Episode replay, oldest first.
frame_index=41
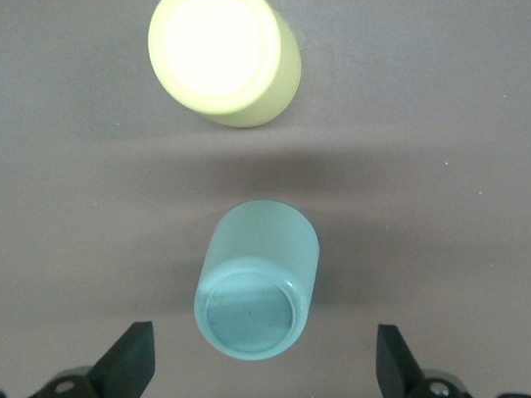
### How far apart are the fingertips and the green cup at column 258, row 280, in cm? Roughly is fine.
3 centimetres

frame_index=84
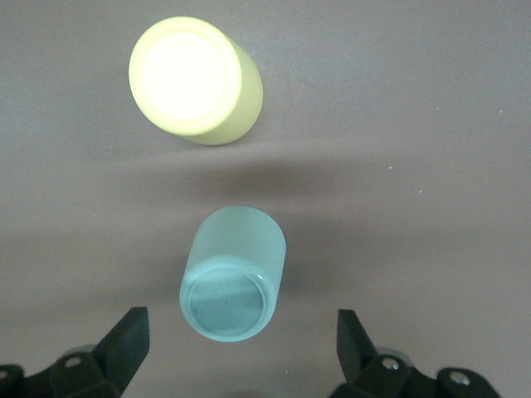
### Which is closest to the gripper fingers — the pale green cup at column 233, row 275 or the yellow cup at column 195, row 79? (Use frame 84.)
the pale green cup

